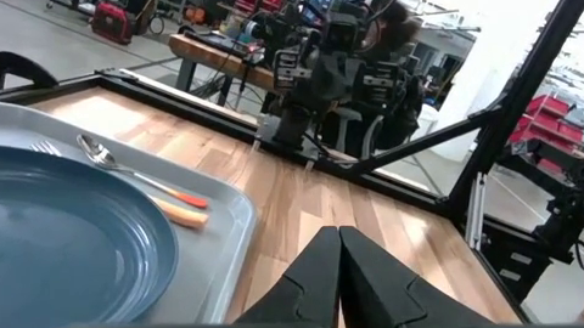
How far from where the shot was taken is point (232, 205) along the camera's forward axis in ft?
1.642

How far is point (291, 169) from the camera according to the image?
0.723 m

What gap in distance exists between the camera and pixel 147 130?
25.18 inches

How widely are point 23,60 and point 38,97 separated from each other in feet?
0.195

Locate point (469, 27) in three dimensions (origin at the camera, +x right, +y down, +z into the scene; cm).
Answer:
(223.3, -172.4, 492.0)

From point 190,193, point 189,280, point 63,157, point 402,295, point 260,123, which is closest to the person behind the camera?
point 402,295

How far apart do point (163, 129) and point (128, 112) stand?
70 mm

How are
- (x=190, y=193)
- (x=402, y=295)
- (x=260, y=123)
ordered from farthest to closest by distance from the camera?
(x=260, y=123)
(x=190, y=193)
(x=402, y=295)

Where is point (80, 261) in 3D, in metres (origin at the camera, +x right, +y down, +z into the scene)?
(-0.172, 0.080, 0.323)

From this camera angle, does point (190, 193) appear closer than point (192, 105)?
Yes

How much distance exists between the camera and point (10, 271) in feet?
0.941

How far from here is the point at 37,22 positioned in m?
4.327

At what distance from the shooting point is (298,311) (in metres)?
0.061

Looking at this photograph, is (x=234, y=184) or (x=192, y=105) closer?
(x=234, y=184)

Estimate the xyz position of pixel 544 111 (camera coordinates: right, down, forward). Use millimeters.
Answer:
(3157, -661, 4804)

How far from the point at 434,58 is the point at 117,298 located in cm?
536.4

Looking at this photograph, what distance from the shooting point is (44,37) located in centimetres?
399.7

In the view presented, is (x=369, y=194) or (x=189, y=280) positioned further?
(x=369, y=194)

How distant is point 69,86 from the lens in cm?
65.9

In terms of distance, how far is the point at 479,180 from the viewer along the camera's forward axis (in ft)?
2.514

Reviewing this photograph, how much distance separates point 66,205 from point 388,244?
1.373 feet

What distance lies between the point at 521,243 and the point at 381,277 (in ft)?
2.887

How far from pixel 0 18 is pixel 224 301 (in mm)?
4868
